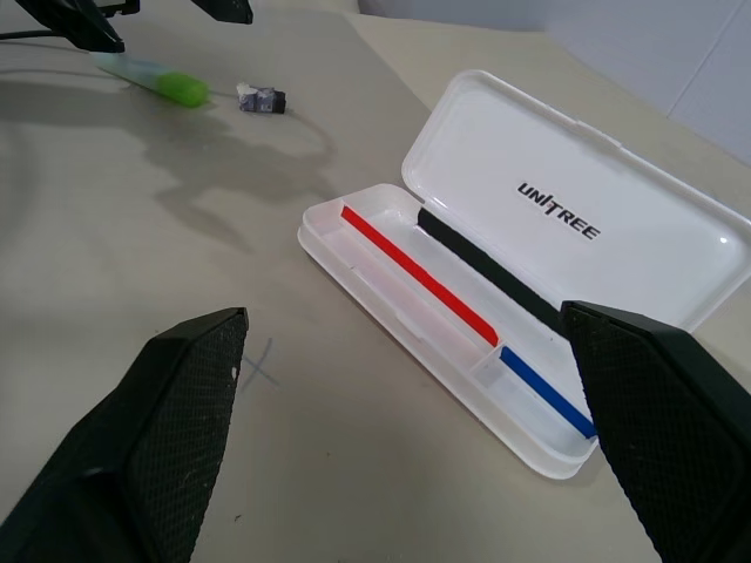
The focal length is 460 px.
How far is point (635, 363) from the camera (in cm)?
7.5
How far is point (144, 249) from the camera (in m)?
0.242
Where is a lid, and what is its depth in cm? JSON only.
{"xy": [582, 219], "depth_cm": 25.0}
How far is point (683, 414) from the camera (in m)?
0.064
